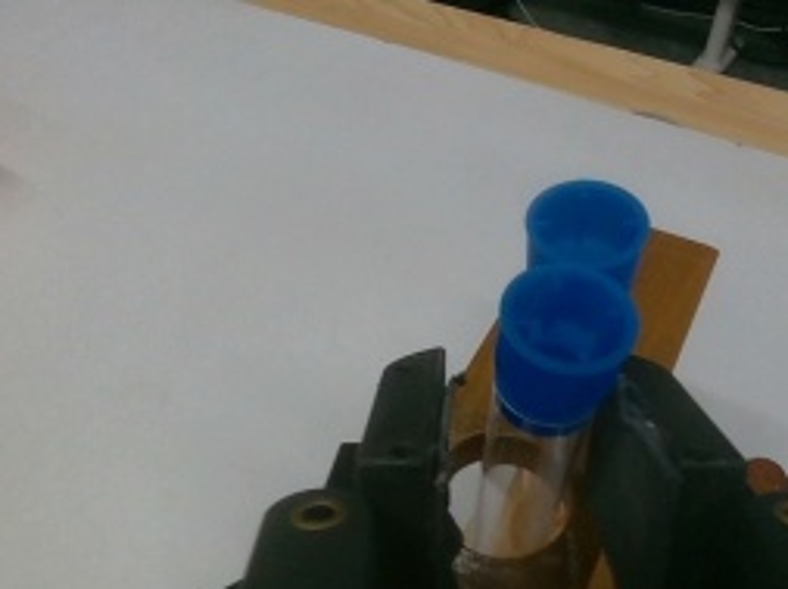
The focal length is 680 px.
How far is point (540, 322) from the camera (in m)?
0.069
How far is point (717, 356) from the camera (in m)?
0.235
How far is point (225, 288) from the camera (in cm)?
25.9
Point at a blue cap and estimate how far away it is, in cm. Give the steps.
Location: (568, 338)
Endpoints: (519, 426), (590, 273)
Size in the image = √((590 - 519)² + (426 - 273)²) = 169 px
True size ≈ 1.8 cm
Distance from the camera = focal length · true size / size in the image = 680 · 1.8 / 169 = 7.2 cm
